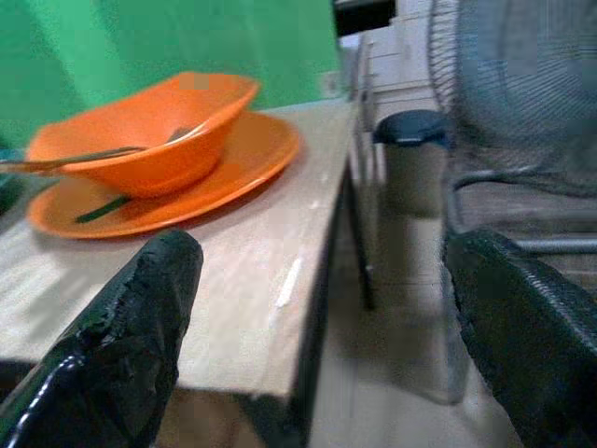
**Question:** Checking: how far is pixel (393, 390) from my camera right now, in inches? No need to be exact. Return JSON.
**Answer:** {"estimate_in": 31}

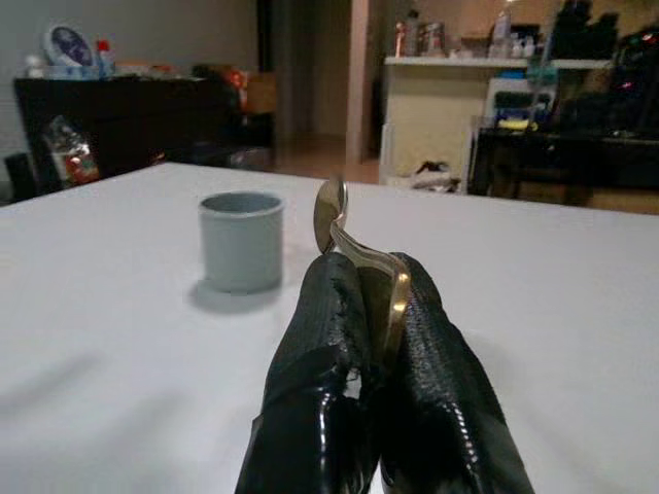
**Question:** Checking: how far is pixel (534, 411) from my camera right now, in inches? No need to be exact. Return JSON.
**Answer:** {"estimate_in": 10}

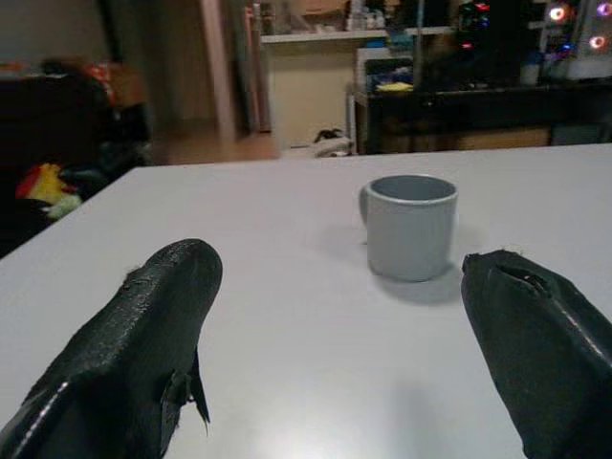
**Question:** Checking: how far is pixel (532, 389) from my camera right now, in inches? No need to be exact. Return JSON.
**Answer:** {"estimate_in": 3}

